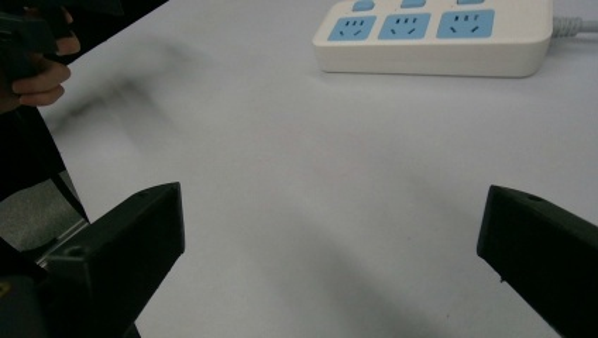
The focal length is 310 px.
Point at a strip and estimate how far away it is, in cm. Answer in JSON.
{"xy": [433, 38], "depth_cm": 21.7}
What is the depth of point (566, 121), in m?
0.183
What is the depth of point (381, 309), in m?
0.157
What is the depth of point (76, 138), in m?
0.348
